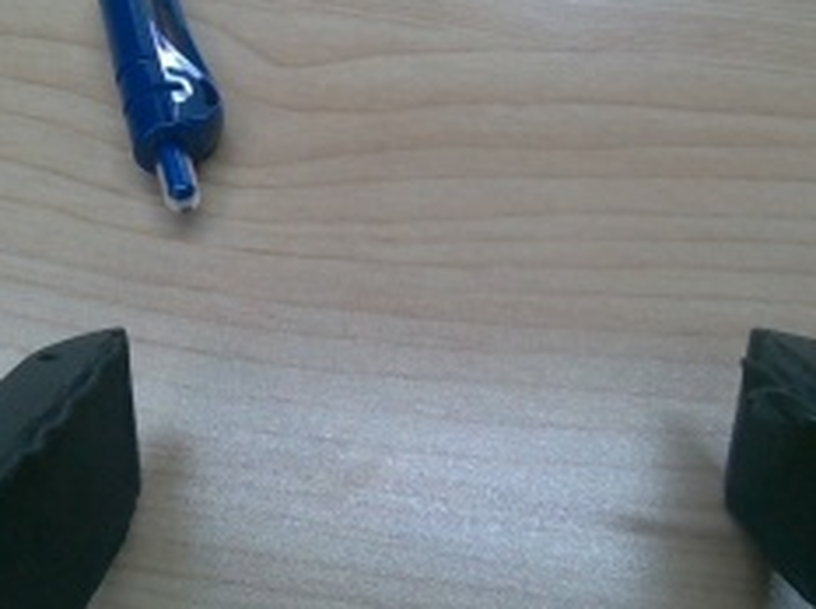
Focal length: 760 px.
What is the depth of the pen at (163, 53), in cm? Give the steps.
Physical size ≈ 1.5 cm
Endpoints: (112, 65), (198, 46)
Size in the image = √((198 − 112)² + (65 − 46)²) = 88 px
Depth = focal length × physical size / size in the image = 760 × 1.5 / 88 = 13.0 cm
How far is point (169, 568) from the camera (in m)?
0.10
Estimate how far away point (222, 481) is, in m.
0.10
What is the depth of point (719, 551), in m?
0.10
